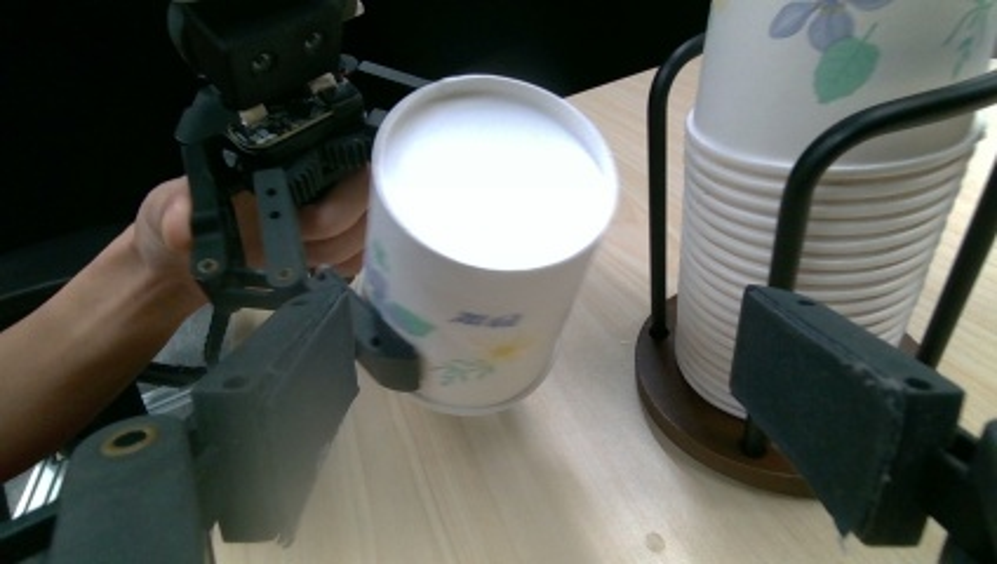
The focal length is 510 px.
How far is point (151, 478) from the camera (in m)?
0.05
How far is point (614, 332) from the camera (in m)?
0.25
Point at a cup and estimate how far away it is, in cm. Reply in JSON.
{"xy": [490, 236], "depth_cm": 10.5}
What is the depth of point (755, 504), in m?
0.17
